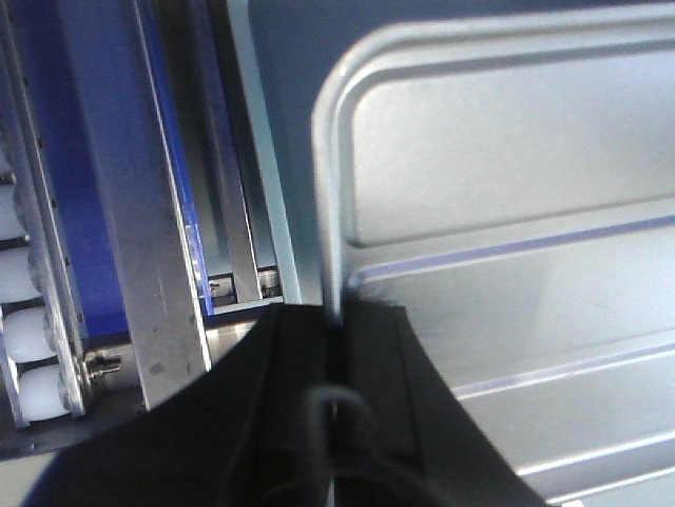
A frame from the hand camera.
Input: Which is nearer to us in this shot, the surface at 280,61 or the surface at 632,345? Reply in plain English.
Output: I'd say the surface at 632,345.
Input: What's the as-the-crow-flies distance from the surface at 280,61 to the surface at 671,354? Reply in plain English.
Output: ~207 millimeters
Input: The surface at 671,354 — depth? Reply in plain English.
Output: It's roughly 163 millimeters from the lens.
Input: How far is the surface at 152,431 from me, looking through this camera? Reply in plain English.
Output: Looks like 66 millimeters.
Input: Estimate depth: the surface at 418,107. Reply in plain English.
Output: 119 millimeters from the camera.
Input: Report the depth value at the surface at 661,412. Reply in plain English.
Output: 168 millimeters, roughly.
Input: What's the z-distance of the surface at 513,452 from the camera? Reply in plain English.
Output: The camera is 161 millimeters from the surface at 513,452.
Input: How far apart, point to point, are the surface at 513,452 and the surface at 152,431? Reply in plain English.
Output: Somewhere around 131 millimeters.
